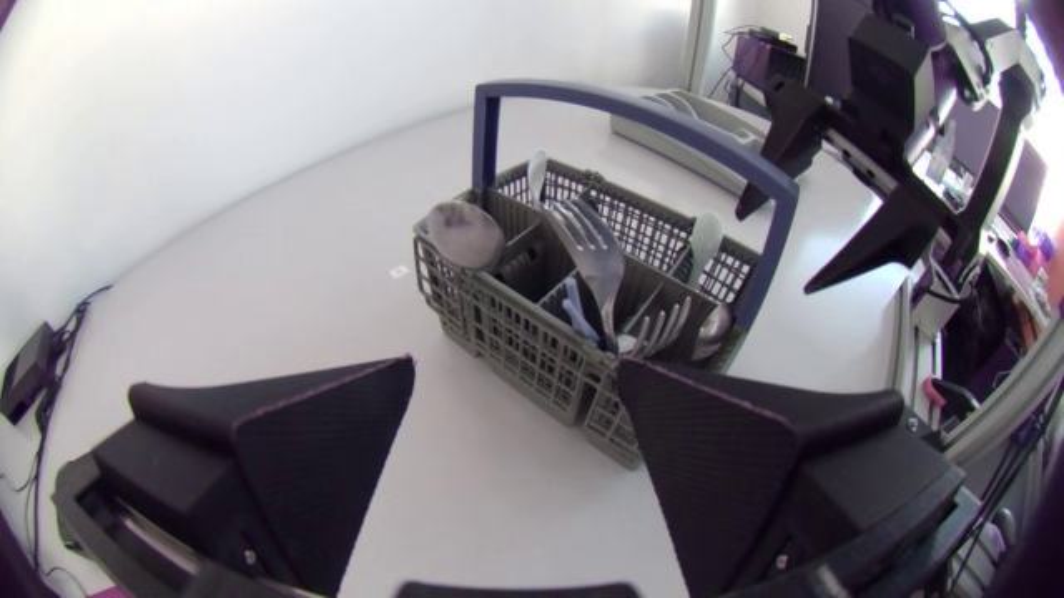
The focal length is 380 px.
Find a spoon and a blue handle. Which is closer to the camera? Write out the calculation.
Spoon: at (467, 235), depth ≈ 23.3 cm
Blue handle: at (634, 108), depth ≈ 17.0 cm
Compare the depths: 17.0 < 23.3
Closer to the camera: blue handle
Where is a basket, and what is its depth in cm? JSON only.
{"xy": [496, 306], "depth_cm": 24.3}
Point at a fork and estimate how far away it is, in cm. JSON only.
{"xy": [586, 235], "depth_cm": 21.3}
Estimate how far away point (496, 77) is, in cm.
78.7
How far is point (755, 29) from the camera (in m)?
1.057
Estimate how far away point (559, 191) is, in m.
0.344
